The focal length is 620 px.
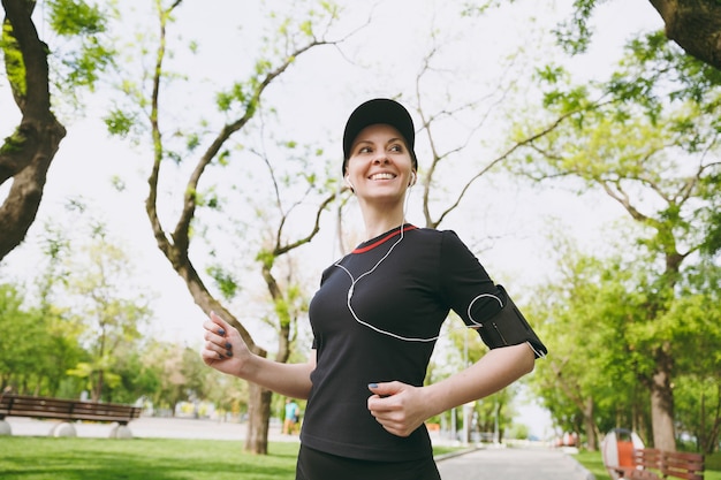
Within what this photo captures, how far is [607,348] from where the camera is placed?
63.5ft

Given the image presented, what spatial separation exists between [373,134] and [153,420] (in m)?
47.6

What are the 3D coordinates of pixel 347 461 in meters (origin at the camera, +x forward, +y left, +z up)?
(1.41, 0.03, -0.50)

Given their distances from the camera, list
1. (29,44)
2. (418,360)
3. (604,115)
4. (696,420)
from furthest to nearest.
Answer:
(696,420) → (604,115) → (29,44) → (418,360)

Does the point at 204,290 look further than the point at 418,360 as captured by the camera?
Yes

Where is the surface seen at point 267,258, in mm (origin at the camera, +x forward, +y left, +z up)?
(16172, 2423, -482)

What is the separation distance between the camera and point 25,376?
42125mm

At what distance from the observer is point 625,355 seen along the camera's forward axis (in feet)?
61.7

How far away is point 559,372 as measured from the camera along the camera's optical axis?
31.5 metres

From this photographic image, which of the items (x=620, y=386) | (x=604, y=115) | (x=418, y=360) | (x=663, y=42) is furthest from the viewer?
(x=620, y=386)

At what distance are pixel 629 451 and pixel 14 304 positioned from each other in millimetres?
35621

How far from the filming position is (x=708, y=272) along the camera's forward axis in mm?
13086

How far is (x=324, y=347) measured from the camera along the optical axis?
1.62 m

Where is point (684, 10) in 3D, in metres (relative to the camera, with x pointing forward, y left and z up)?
(6.05, -3.17, 2.24)

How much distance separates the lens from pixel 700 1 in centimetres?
606

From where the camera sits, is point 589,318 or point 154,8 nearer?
point 154,8

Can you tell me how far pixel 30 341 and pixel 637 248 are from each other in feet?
111

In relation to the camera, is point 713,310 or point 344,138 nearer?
point 344,138

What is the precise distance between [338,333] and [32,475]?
8.77 m

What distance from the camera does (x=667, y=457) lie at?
1104 cm

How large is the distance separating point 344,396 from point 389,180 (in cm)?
60

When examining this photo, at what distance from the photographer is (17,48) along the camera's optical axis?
23.6 feet

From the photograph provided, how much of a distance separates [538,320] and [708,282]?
680 inches
